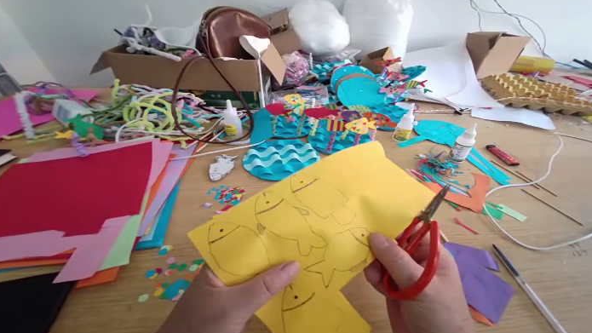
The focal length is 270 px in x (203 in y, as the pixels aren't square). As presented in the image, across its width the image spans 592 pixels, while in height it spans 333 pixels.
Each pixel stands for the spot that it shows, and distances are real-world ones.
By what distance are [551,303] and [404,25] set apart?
40.12 inches

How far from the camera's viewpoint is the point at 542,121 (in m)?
0.655

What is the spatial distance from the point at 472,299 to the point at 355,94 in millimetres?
603

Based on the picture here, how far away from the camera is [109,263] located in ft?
1.180

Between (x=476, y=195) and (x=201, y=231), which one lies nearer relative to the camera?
(x=201, y=231)

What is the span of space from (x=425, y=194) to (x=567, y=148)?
60.0 cm

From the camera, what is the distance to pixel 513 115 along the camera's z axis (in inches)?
26.84

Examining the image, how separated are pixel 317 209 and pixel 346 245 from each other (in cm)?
4.2

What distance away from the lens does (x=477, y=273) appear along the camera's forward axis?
33.0cm

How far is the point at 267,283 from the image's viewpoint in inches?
8.07

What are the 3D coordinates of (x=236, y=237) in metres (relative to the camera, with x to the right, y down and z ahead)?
(-0.043, 0.069, 0.224)

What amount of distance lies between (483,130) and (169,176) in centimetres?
73.0

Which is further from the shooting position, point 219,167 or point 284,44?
point 284,44

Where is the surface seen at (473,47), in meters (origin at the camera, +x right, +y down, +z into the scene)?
(0.687, -0.607, 0.875)

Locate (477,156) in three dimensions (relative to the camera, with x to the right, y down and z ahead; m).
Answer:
(0.389, -0.027, 0.531)

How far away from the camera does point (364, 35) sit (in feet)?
2.864

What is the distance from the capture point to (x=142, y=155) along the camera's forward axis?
51.3 cm

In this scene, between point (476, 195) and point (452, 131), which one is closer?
point (476, 195)

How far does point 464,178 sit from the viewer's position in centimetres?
47.8

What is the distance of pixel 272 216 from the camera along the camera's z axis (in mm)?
231

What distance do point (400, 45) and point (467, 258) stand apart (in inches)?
37.30

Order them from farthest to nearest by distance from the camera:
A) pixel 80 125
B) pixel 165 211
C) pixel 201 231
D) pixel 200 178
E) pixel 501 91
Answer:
pixel 501 91
pixel 80 125
pixel 200 178
pixel 165 211
pixel 201 231

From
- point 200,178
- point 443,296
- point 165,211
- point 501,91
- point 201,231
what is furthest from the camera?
point 501,91
